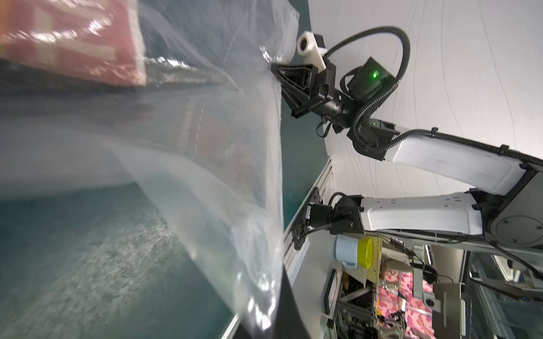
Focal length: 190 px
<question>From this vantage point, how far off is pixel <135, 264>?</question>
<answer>17.6 cm.</answer>
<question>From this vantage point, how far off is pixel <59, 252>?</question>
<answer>13.6 cm.</answer>
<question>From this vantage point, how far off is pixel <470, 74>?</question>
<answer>51.0 cm.</answer>
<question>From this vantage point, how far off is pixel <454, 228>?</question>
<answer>35.4 cm.</answer>
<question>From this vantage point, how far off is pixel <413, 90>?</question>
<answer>57.8 cm.</answer>
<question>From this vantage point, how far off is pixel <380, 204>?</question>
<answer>42.7 cm.</answer>
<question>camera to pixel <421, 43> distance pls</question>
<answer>53.3 cm.</answer>
